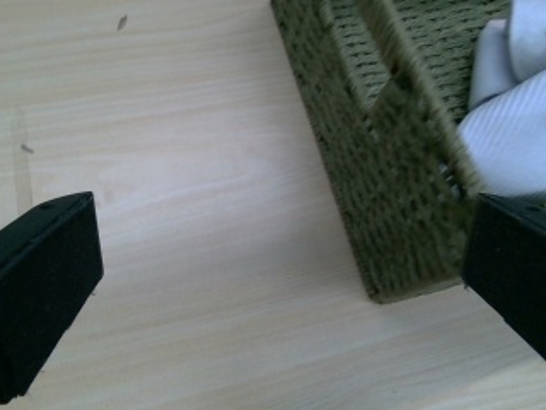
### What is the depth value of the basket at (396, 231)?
The camera is 18.6 cm from the basket at (396, 231).

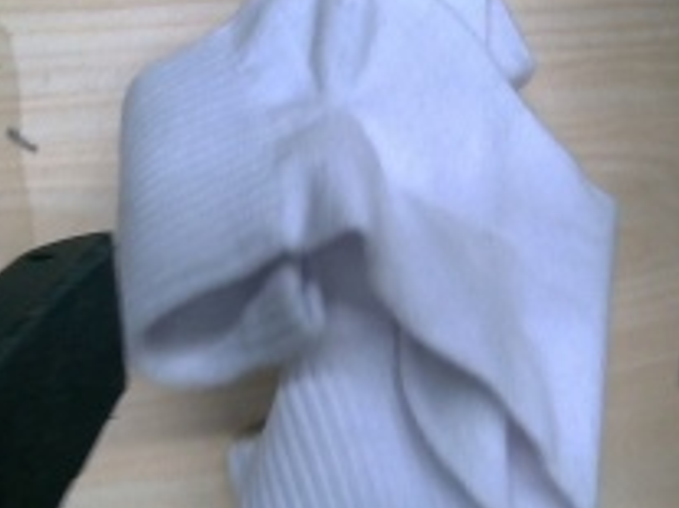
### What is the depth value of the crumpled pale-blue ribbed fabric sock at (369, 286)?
The camera is 15.3 cm from the crumpled pale-blue ribbed fabric sock at (369, 286).

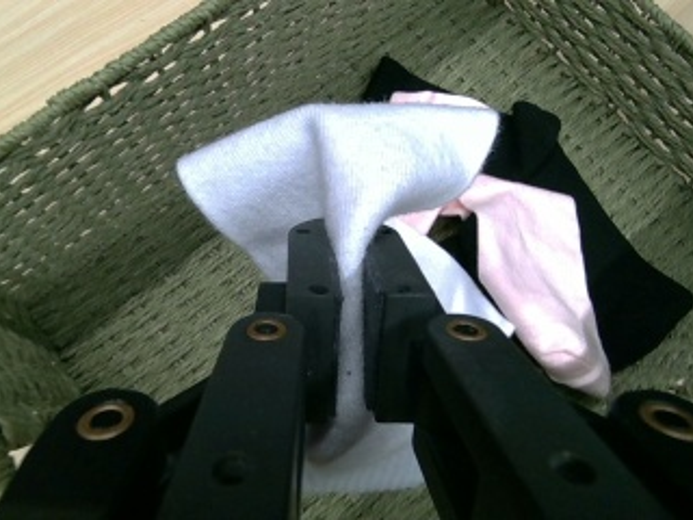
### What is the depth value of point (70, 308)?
The camera is 26.2 cm from point (70, 308).

